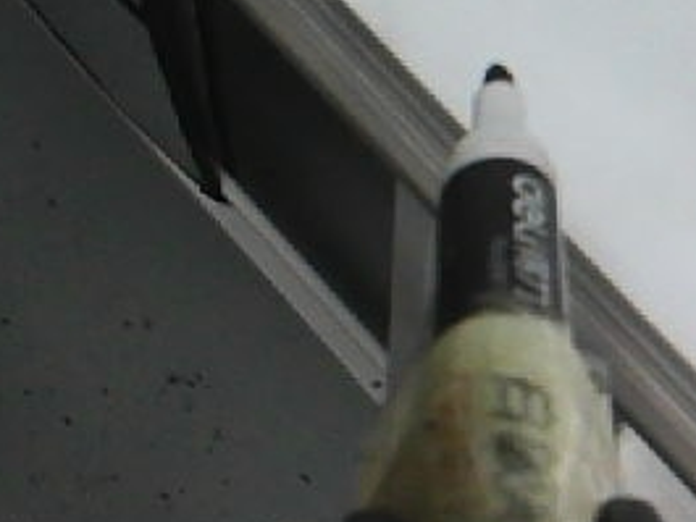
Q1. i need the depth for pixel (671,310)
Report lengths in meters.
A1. Estimated at 0.265 m.

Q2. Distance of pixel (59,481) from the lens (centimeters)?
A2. Estimated at 111.0 cm.

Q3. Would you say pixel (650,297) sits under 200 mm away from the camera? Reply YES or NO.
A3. NO.

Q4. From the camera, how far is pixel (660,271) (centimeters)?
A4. Roughly 26.4 cm.

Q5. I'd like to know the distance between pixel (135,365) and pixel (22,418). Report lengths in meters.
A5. Somewhere around 0.100 m.

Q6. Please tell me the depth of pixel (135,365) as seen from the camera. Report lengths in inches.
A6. Depth: 45.1 in.

